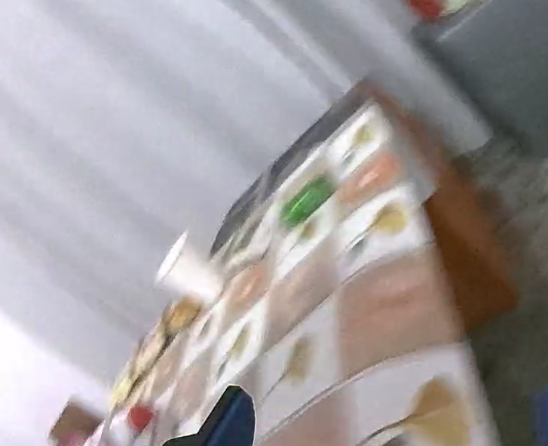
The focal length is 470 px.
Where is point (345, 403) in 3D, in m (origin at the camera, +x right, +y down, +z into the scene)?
(0.041, 0.109, 0.263)

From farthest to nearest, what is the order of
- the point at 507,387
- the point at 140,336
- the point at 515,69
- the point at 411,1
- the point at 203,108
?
1. the point at 140,336
2. the point at 203,108
3. the point at 411,1
4. the point at 515,69
5. the point at 507,387

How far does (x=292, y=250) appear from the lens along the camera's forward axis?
519 mm

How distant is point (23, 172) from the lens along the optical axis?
54.69 inches

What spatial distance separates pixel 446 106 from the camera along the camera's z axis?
3.809ft

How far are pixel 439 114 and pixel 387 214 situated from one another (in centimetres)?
90.6

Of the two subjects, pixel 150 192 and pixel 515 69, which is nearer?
pixel 515 69

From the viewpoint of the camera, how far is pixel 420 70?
3.671ft

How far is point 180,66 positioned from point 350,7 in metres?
0.487

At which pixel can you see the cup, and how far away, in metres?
(189, 266), 0.609 metres

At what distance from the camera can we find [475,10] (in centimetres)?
83.4

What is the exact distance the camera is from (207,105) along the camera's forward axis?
128.0cm

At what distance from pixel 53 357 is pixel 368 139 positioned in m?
1.283

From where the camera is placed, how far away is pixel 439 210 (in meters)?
0.668

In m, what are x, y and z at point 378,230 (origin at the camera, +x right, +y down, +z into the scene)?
(0.087, 0.006, 0.379)

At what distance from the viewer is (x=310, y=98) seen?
114.7 centimetres

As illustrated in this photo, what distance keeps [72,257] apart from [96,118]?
50.7 centimetres

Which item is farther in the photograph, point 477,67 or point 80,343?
point 80,343
